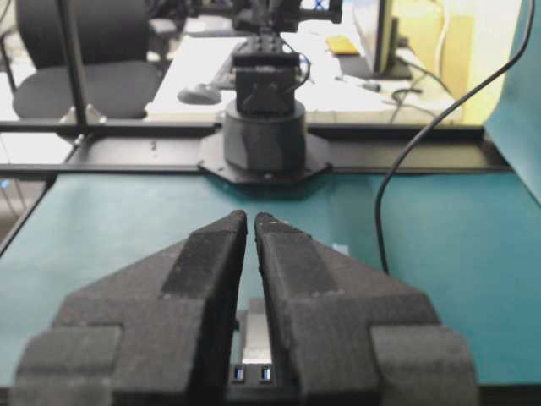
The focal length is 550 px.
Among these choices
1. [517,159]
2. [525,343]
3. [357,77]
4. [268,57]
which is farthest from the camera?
[357,77]

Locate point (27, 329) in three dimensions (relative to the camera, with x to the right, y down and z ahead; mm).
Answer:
(-229, 114, 525)

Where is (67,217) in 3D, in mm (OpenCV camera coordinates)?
(-255, 10, 699)

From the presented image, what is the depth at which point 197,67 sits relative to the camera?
139.7 cm

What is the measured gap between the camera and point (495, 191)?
793 millimetres

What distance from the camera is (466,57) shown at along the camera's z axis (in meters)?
1.469

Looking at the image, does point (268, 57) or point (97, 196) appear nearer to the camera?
point (268, 57)

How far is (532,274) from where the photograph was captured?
0.624 metres

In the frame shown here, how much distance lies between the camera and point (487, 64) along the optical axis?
1381 mm

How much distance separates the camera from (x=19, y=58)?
6.947 ft

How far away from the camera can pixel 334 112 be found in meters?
1.085

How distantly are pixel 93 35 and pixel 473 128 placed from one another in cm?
131.1

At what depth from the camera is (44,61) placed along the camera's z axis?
1.834m

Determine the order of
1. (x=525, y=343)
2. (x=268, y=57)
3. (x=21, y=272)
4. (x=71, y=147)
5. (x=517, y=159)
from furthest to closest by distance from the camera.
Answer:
(x=71, y=147) > (x=517, y=159) > (x=268, y=57) > (x=21, y=272) > (x=525, y=343)

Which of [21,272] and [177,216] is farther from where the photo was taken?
[177,216]

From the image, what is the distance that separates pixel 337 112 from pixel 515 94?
36.3 centimetres

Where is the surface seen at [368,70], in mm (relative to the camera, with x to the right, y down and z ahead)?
(244, -334, 1314)

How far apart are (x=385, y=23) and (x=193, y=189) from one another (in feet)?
2.030

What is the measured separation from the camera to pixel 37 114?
156.5 cm

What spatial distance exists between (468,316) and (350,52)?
101.8 centimetres

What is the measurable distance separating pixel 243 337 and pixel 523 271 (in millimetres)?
346

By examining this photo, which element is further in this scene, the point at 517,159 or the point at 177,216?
the point at 517,159

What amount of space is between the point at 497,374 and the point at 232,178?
418 millimetres
